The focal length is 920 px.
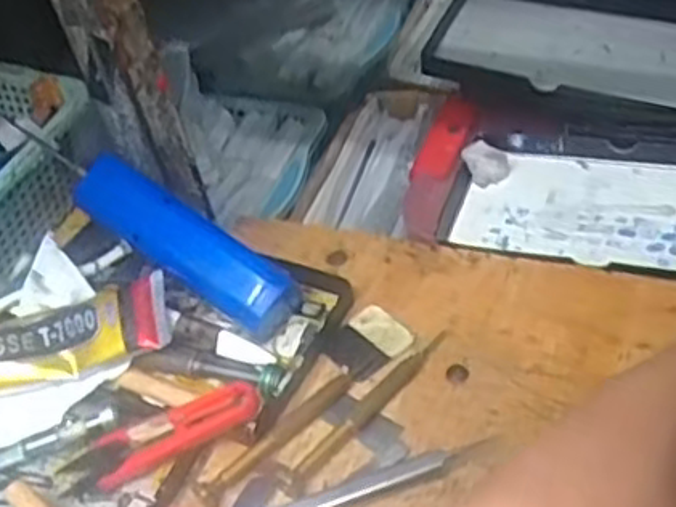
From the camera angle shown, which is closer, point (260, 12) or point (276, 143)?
point (276, 143)

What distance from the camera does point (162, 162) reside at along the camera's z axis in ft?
1.632

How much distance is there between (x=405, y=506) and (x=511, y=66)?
31.1cm

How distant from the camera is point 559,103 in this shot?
558 millimetres

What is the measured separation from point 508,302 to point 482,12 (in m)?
0.251

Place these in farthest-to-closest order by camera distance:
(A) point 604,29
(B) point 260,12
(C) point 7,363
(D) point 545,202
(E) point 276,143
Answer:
(B) point 260,12 > (E) point 276,143 > (A) point 604,29 > (D) point 545,202 > (C) point 7,363

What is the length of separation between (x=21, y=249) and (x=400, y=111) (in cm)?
32.8

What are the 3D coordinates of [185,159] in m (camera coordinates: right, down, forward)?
(-0.085, -0.053, 0.514)

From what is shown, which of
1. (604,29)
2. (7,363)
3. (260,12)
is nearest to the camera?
(7,363)

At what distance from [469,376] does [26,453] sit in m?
0.215

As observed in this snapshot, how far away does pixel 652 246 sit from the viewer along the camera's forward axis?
1.654ft

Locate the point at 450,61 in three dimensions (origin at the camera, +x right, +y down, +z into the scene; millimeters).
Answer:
(70, -120, 570)

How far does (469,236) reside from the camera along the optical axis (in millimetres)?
542

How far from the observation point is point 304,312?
0.485 meters

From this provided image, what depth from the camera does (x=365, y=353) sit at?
0.462m

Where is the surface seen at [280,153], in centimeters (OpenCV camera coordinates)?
(-4.7, -8.1, 74.2)

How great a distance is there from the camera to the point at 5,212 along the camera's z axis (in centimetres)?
50.9

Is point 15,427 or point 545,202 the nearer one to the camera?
point 15,427

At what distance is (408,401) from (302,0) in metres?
0.498

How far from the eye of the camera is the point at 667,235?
50.8 cm

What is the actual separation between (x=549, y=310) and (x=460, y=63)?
188 mm

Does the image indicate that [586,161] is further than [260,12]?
No

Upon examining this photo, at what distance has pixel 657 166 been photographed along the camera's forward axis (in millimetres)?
547
